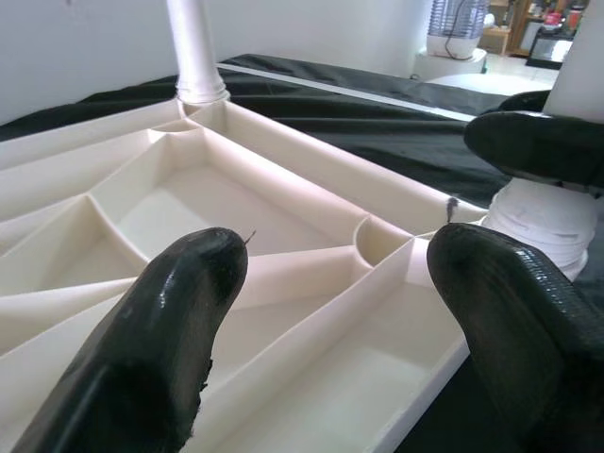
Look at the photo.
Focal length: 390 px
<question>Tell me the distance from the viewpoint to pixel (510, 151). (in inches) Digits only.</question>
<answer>6.7</answer>
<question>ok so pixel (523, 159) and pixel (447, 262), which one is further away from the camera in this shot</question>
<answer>pixel (523, 159)</answer>
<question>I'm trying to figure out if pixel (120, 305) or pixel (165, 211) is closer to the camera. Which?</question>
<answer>pixel (120, 305)</answer>
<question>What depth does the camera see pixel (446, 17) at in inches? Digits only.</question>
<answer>46.8</answer>
